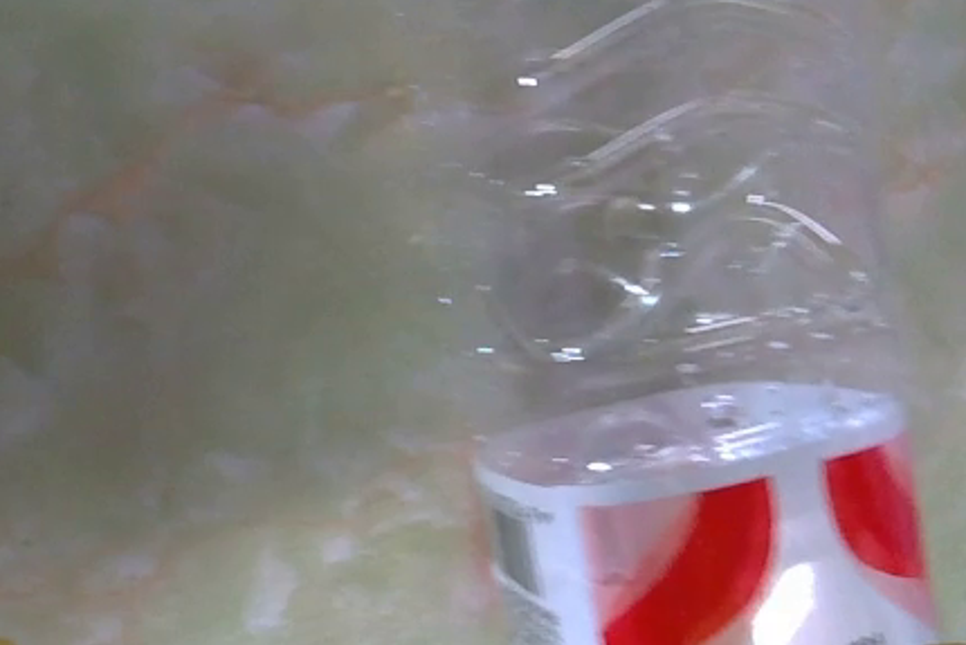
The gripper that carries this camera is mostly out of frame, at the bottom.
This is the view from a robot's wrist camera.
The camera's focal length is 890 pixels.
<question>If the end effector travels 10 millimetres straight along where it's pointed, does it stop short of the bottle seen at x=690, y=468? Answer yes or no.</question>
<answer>Yes.</answer>
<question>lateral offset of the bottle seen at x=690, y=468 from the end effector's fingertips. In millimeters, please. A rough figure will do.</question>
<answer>29 millimetres to the right.</answer>
